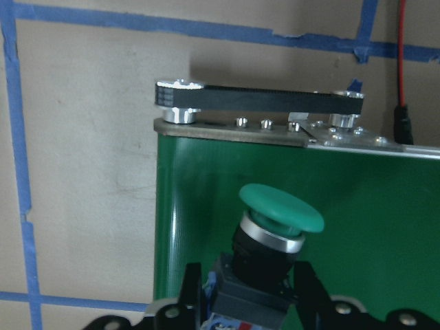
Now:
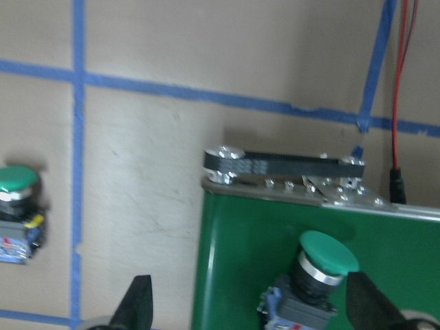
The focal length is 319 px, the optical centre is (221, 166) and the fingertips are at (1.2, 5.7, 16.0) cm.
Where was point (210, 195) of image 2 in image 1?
[163, 138]
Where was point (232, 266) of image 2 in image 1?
[197, 226]
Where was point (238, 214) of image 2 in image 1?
[201, 160]
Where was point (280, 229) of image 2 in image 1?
[255, 178]
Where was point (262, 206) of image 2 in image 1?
[231, 149]
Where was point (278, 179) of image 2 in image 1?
[253, 117]
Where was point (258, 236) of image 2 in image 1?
[228, 187]
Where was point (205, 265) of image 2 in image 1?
[164, 227]
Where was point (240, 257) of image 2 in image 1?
[207, 215]
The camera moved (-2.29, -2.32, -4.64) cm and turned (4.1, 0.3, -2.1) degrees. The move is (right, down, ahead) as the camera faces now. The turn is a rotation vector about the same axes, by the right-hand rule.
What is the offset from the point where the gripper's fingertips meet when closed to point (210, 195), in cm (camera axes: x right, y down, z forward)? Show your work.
In image 1: (163, 138)
Lens distortion: small
Corrected for the turn = (163, 138) rotated by (-4.1, -0.3, 2.1) degrees = (162, 159)
Parallax in x = 162 − 210 = -48 px
Pixels from centre = 162 − 221 = -59 px
Depth = (focal length × move right − pixels from centre × move ahead) / parallax = (319 × (-2.29) − (-59) × (-4.64)) / (-48) = (-730.51 − 273.76) / (-48) = -1004.27 / (-48) = 20.9 cm
Right of the camera = (x − centre x) × depth / focal length = (210 − 221) × 20.9 / 319 = -0.7 cm
Down from the camera = (y − centre y) × depth / focal length = (195 − 166) × 20.9 / 319 = 1.9 cm
Offset = (right, down, depth) − fingertips = (-0.7, 1.9, 20.9) − (1.2, 5.7, 16.0) = (-1.9, -3.8, 4.9) cm
Between the fingers? no
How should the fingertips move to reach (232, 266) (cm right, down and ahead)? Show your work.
In image 1: (197, 226)
Lens distortion: small
Corrected for the turn = (197, 226) rotated by (-4.1, -0.3, 2.1) degrees = (192, 249)
Parallax in x = 192 − 232 = -40 px
Pixels from centre = 192 − 221 = -29 px
Depth = (focal length × move right − pixels from centre × move ahead) / parallax = (319 × (-2.29) − (-29) × (-4.64)) / (-40) = (-730.51 − 134.56) / (-40) = -865.07 / (-40) = 21.6 cm
Right of the camera = (x − centre x) × depth / focal length = (232 − 221) × 21.6 / 319 = 0.7 cm
Down from the camera = (y − centre y) × depth / focal length = (266 − 166) × 21.6 / 319 = 6.8 cm
Offset = (right, down, depth) − fingertips = (0.7, 6.8, 21.6) − (1.2, 5.7, 16.0) = (-0.5, 1.1, 5.6) cm
Between the fingers? no
